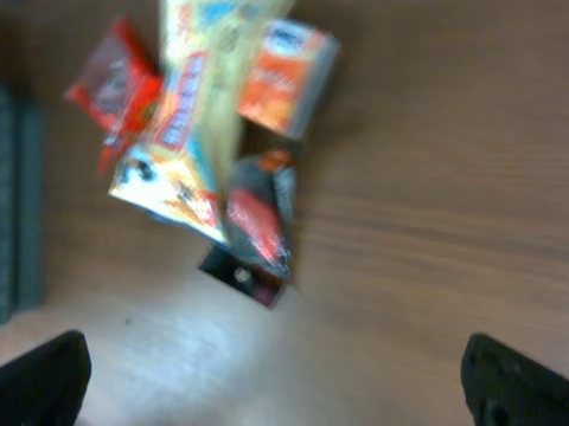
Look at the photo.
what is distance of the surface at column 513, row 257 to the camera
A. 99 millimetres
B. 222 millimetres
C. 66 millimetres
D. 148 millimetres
B
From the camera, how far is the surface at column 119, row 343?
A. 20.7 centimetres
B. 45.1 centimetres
B
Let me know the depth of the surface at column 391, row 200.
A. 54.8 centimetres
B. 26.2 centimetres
B
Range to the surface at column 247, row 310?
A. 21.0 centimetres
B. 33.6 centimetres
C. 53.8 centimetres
B
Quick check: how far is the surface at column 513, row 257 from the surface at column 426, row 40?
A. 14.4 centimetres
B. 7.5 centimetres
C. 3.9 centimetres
A
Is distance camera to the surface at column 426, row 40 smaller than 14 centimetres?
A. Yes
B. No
B
